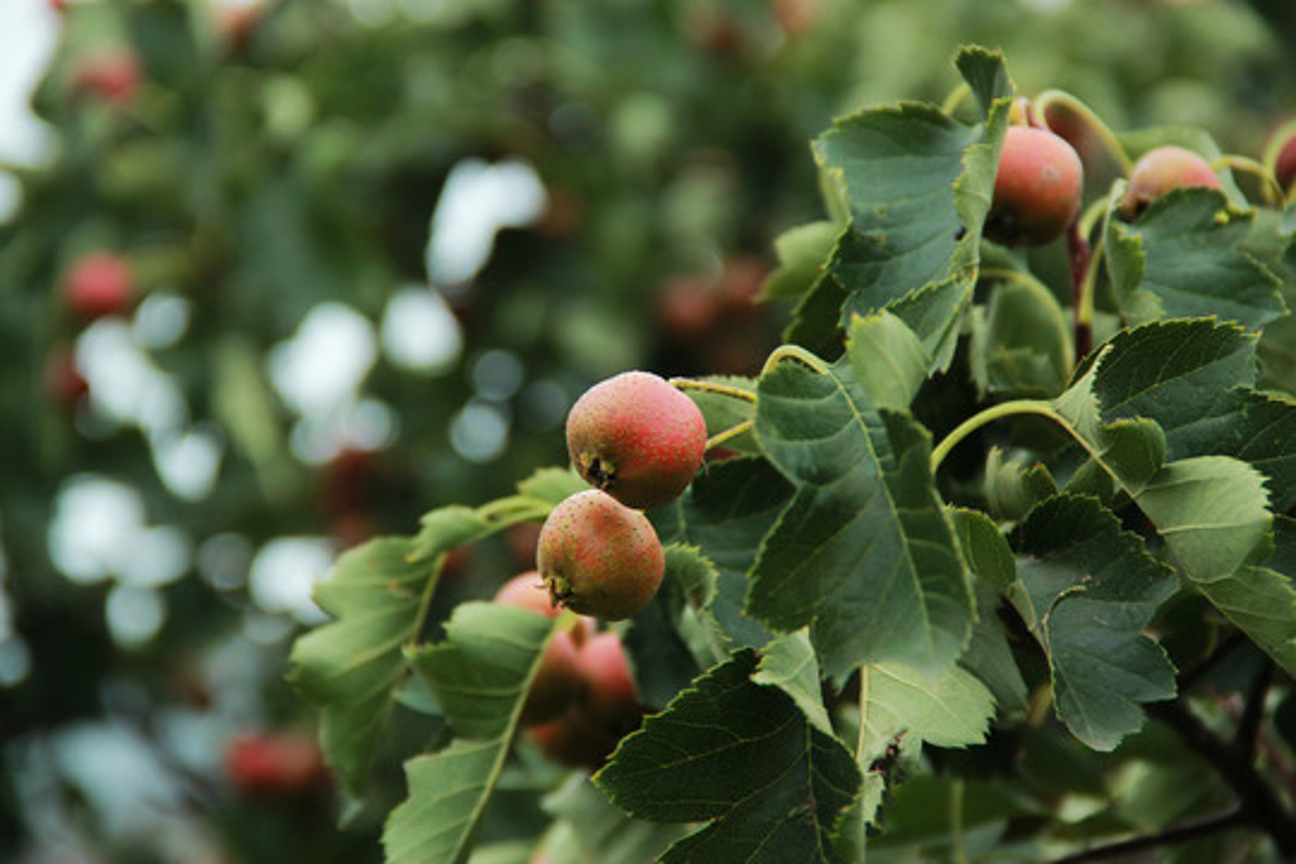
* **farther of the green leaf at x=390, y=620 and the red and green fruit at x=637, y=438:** The green leaf.
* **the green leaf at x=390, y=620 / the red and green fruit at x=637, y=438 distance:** 7.4 centimetres.
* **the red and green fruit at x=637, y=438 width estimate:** 1.8 centimetres.
